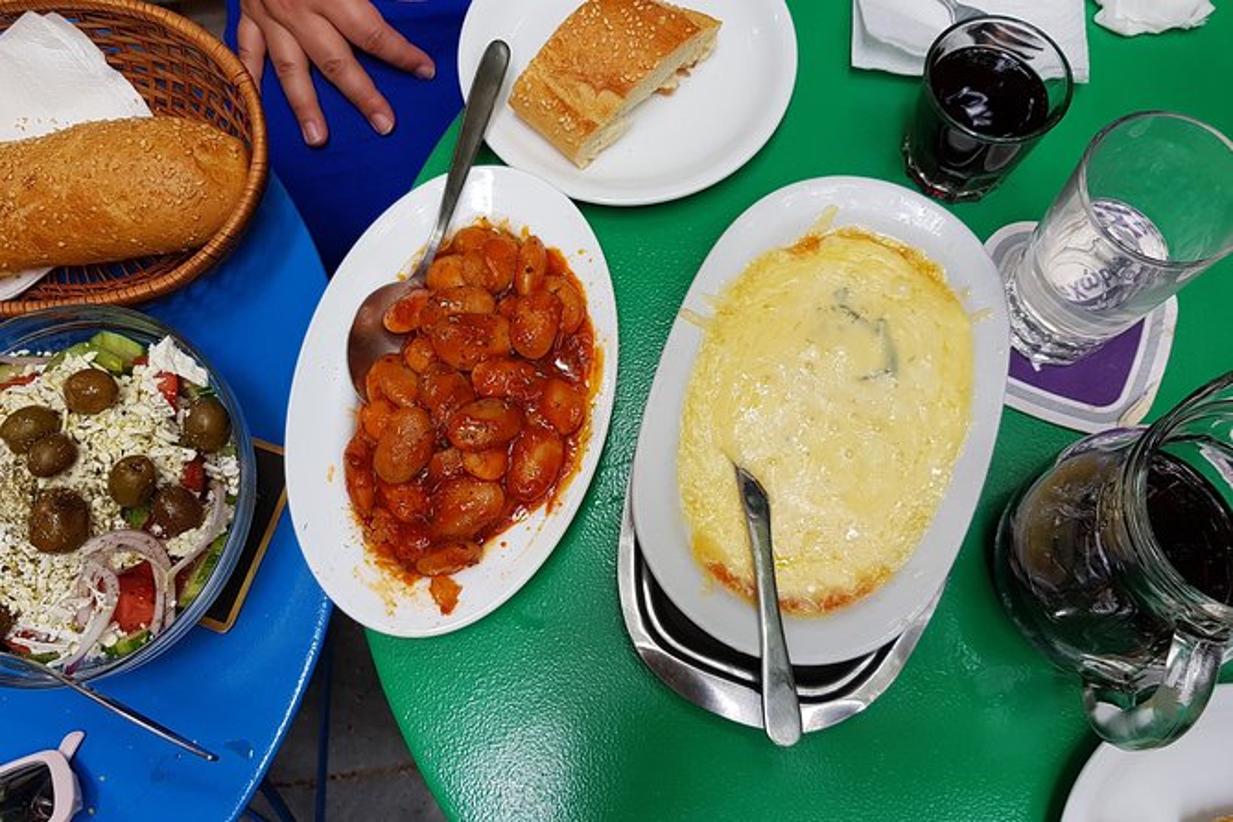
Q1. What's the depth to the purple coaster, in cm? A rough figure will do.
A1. That's 54cm.

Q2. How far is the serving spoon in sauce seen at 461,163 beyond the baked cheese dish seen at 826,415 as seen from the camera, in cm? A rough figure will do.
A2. It's 8cm farther away.

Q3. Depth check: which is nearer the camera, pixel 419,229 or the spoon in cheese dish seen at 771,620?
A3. the spoon in cheese dish seen at 771,620

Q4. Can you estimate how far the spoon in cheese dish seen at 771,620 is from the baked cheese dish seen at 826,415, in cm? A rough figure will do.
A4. They're about 11cm apart.

